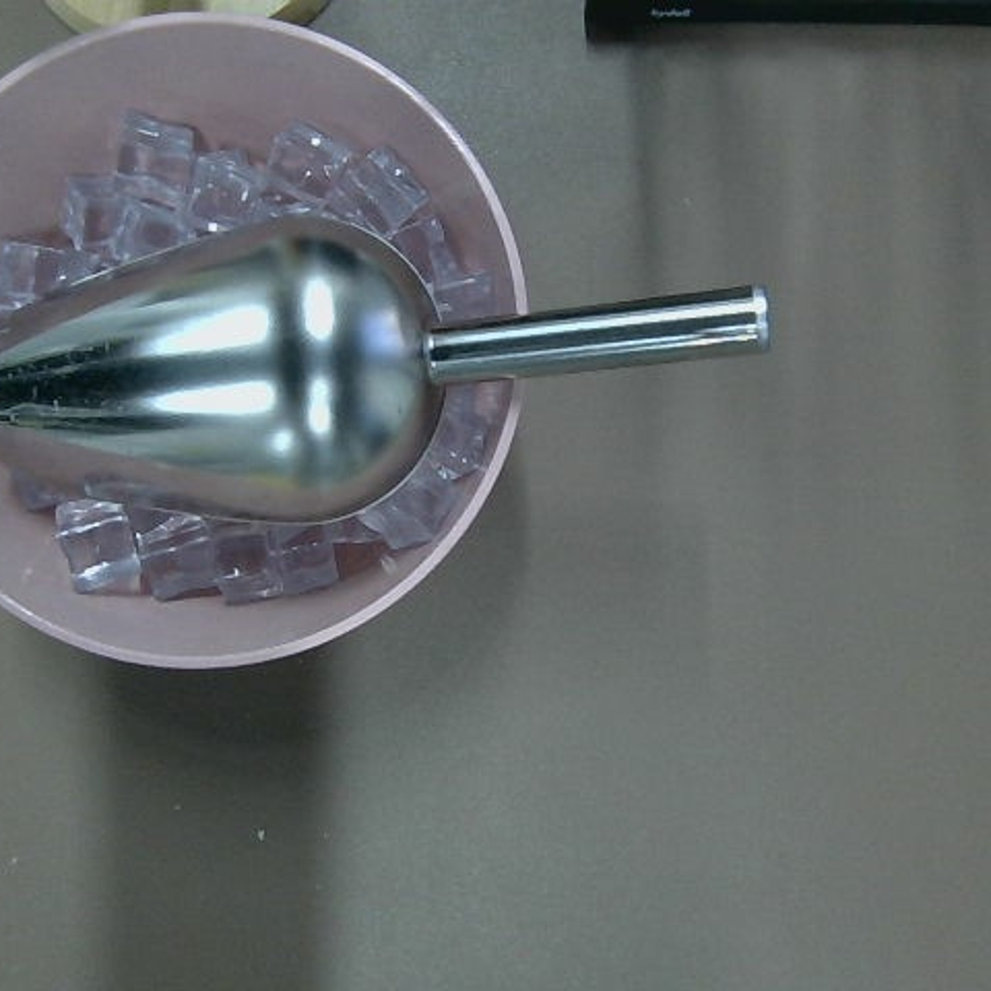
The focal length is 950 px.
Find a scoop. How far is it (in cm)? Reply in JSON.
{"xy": [250, 372], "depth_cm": 27.4}
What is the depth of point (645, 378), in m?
0.383
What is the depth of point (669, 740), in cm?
37.8
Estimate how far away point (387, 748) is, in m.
0.378
